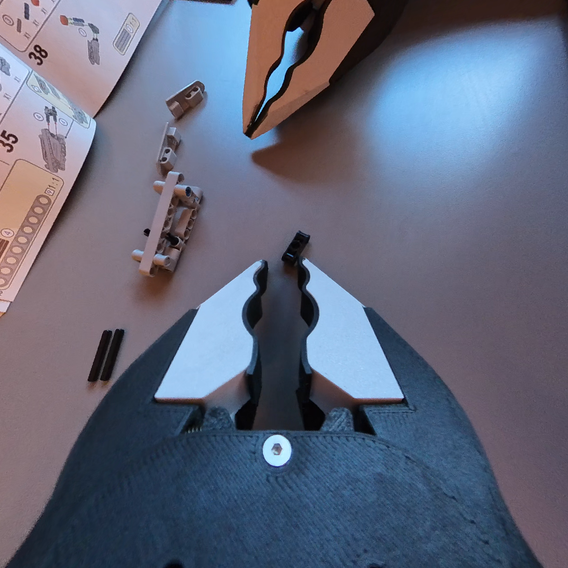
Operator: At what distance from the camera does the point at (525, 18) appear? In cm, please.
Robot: approx. 18.9 centimetres
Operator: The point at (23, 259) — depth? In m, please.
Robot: approx. 0.176 metres
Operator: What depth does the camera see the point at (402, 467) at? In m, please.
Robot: approx. 0.047 metres
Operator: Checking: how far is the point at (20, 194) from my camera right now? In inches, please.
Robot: approx. 6.6 inches
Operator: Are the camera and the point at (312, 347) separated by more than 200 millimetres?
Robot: no
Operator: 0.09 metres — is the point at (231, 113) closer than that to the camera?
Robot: no
